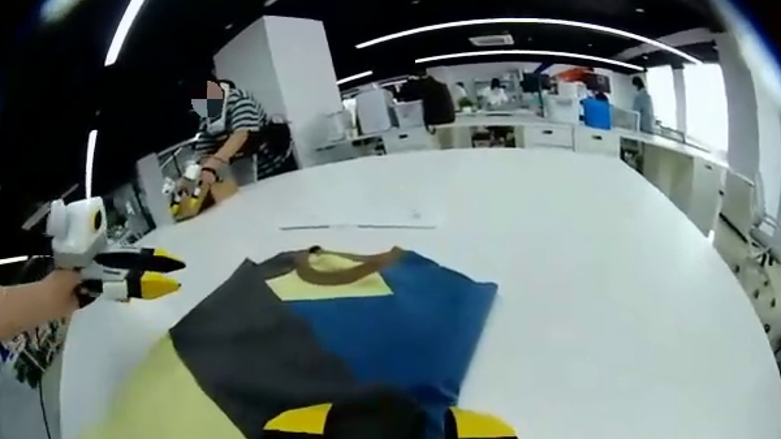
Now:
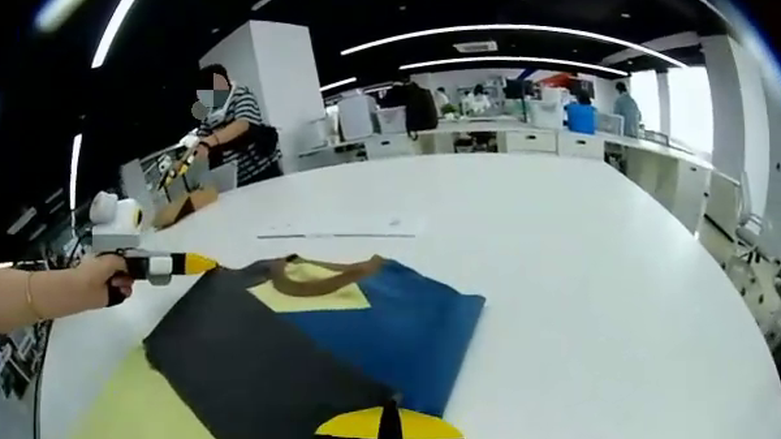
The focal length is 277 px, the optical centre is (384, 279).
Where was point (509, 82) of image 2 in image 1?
[526, 76]
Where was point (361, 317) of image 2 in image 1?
[383, 303]
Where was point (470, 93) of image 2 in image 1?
[487, 86]
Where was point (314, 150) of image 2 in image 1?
[332, 143]
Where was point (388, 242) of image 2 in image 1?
[409, 234]
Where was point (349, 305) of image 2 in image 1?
[372, 292]
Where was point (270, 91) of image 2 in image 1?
[285, 85]
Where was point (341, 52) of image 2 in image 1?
[356, 46]
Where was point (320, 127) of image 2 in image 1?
[338, 120]
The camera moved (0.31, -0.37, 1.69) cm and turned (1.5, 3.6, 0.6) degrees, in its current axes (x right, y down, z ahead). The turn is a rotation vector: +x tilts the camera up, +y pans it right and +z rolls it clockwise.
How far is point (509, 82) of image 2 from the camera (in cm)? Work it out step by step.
Same point in image 1: (526, 76)
Lens distortion: too large to triangulate
Depth ≈ 388.4 cm
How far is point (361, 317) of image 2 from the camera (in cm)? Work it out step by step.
Same point in image 1: (383, 303)
Lens distortion: small
Without the rotation = (383, 303) rotated by (-1.5, -3.6, -0.6) degrees = (366, 310)
Disparity in y = 310 - 317 = -7 px, too small to triangulate
Depth ≈ 21.0 cm
